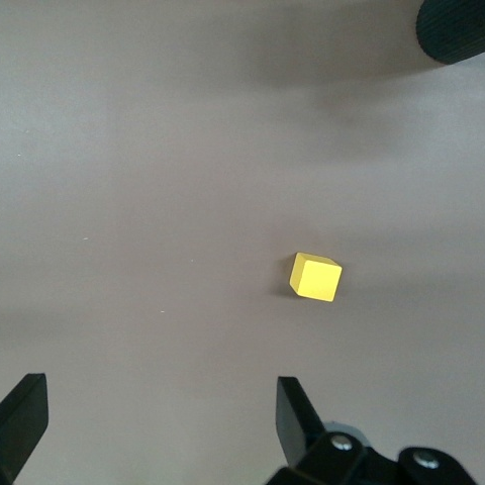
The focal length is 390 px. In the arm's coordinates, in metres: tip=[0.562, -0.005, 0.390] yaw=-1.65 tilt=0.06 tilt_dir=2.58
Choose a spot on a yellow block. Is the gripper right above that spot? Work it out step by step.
Yellow block: pixel (315, 275)
Where the gripper would land: (189, 237)
Offset right in the picture ~ 0.166 m
Offset up in the picture ~ -0.043 m
Picture right, in the arm's axes = (cos(yaw), sin(yaw)) = (cos(-1.65), sin(-1.65)) = (-0.079, -0.997)
Picture up, in the arm's axes = (-sin(yaw), cos(yaw)) = (0.997, -0.079)
Move = offset right * picture right + offset up * picture up = 0.166 * (-0.079, -0.997) + (-0.043) * (0.997, -0.079) = (-0.056, -0.162) m
Goal = tip + move = (0.562, -0.005) + (-0.056, -0.162) = (0.506, -0.167) m
Length of the move = sqrt((-0.056)**2 + (-0.162)**2) = 0.171 m
Lined up (within 0.02 m)? 0.171 >= 0.02, so no
